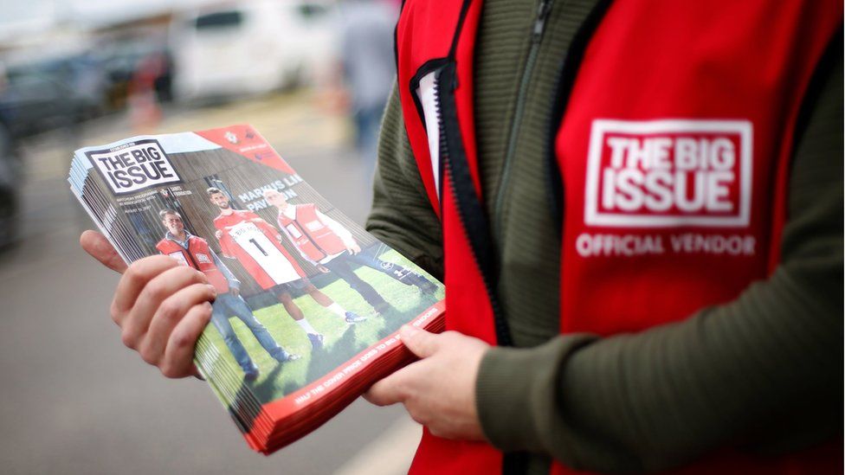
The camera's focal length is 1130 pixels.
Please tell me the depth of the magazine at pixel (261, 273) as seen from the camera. Approximately 0.903 meters.
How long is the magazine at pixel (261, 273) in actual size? Approximately 0.280 meters.
